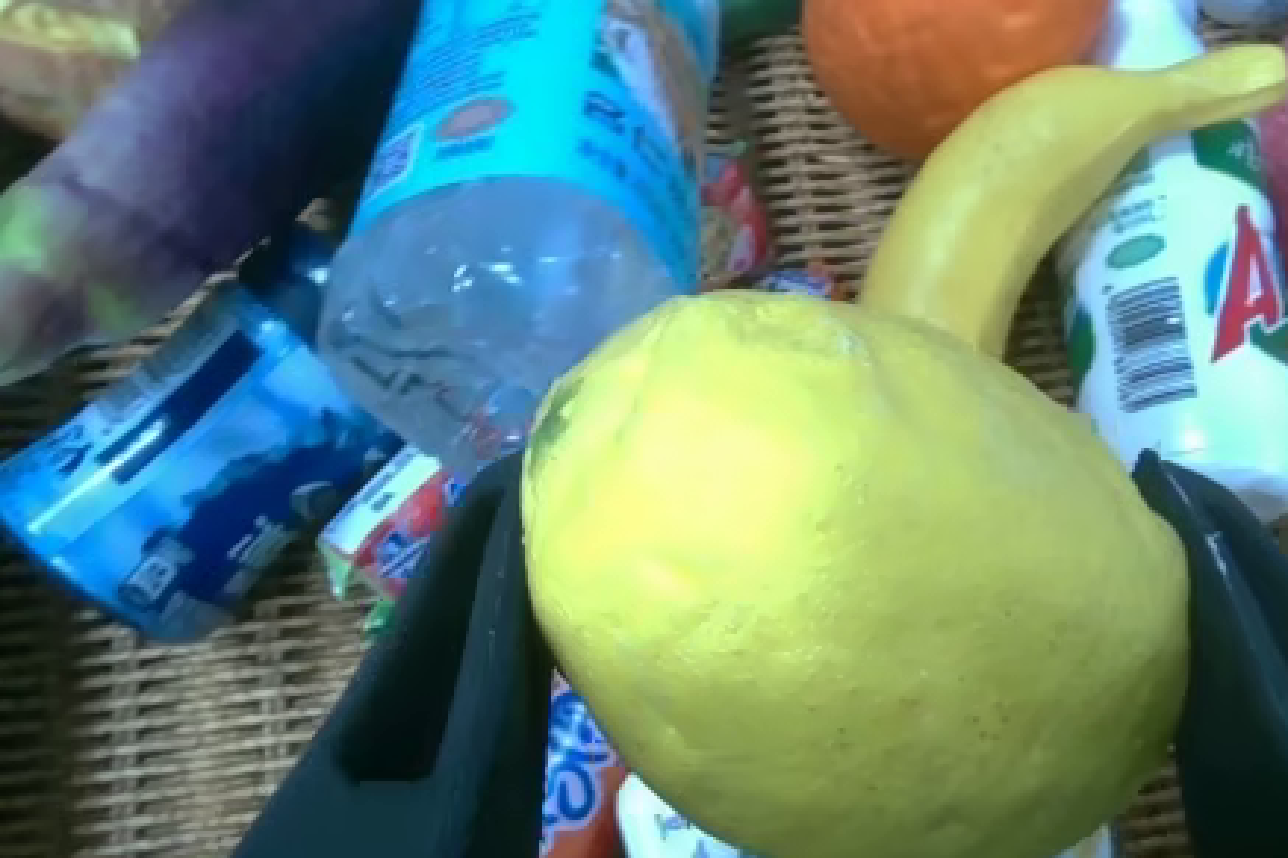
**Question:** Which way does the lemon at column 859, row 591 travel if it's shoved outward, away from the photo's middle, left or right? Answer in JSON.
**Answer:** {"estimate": "right"}

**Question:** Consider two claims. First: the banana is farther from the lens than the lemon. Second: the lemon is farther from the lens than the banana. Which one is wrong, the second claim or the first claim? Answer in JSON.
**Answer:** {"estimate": "the second claim"}

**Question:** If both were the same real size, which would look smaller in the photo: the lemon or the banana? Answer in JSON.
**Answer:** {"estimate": "the banana"}

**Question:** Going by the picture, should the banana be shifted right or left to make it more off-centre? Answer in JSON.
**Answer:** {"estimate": "right"}

